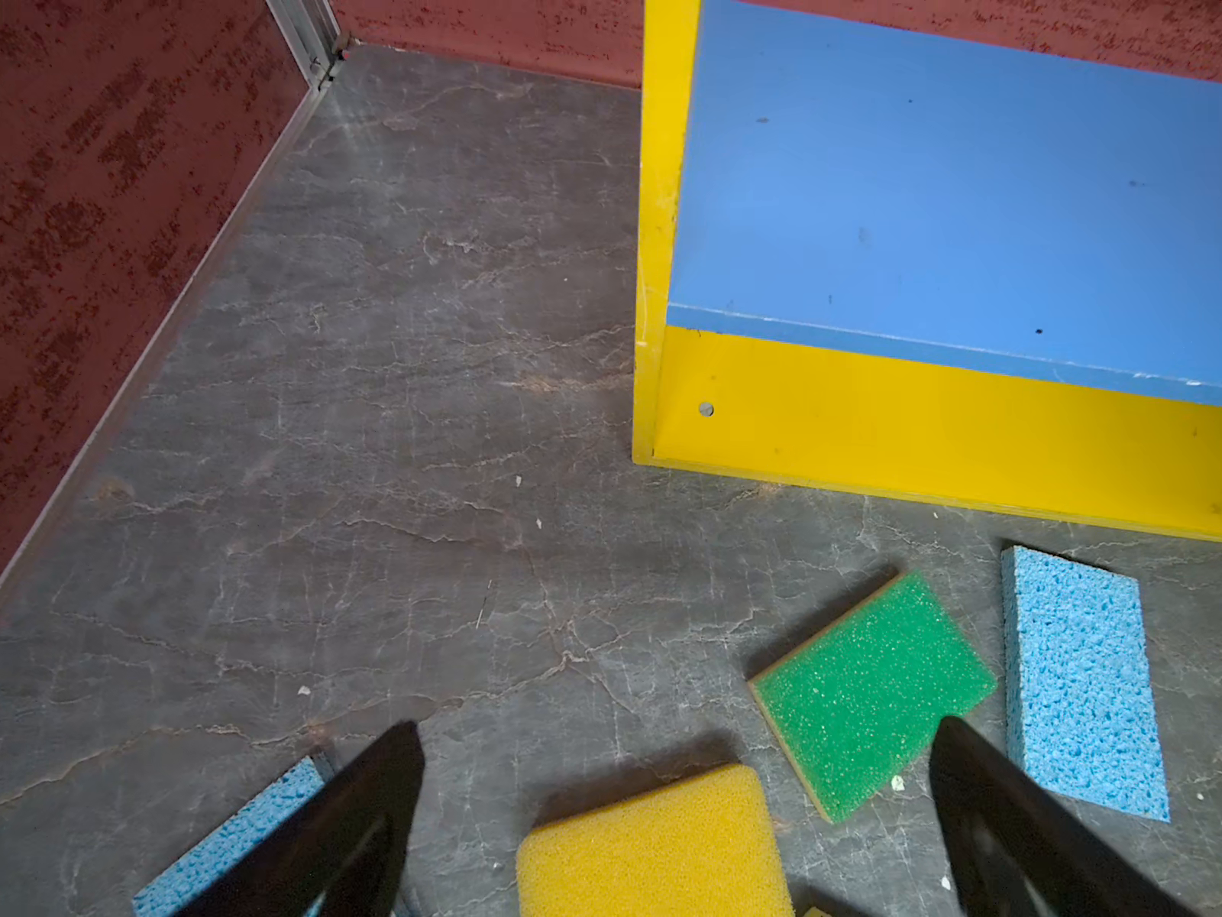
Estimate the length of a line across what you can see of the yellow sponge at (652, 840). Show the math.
Real size ~ 11.2 cm
Edge pixels: (523, 840), (776, 840)
Size in pixels = 776 - 523 = 253 px
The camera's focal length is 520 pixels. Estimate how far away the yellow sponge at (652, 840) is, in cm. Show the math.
Depth = focal length * real size / size in pixels = 520 * 11.2 / 253 = 23.0 cm
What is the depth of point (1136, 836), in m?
0.268
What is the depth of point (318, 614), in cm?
27.6
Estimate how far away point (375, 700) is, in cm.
26.2
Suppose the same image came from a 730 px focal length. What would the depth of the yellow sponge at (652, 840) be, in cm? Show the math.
Depth = focal length * real size / size in pixels = 730 * 11.2 / 253 = 32.3 cm
